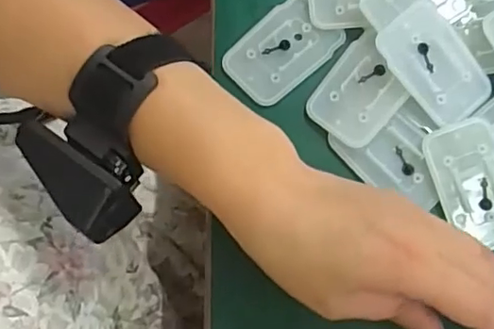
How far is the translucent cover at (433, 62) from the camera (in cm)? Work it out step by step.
Edges: (396, 16), (474, 112)
Real size ≈ 7.0 cm
Size in the image = √((474 − 396)² + (112 − 16)²) = 124 px
Focal length ≈ 560 px
Depth = focal length × real size / size in the image = 560 × 7.0 / 124 = 31.6 cm
